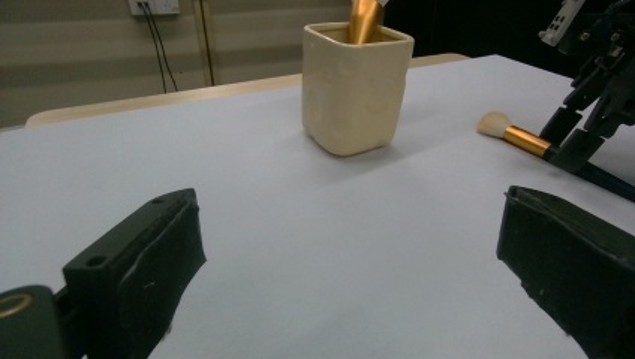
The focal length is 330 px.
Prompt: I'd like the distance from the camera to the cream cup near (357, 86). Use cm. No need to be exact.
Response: The depth is 27 cm.

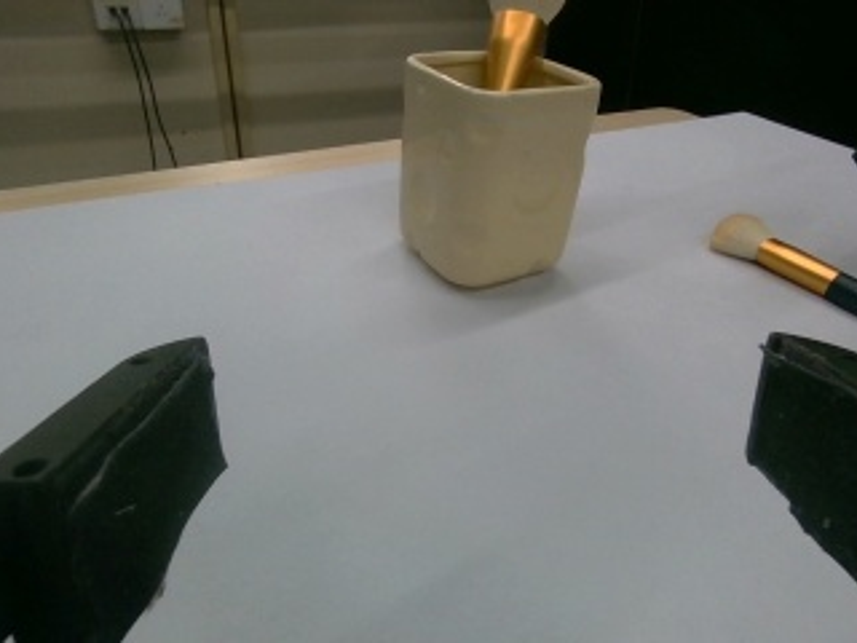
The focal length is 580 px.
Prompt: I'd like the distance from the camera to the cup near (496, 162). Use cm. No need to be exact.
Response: The depth is 28 cm.

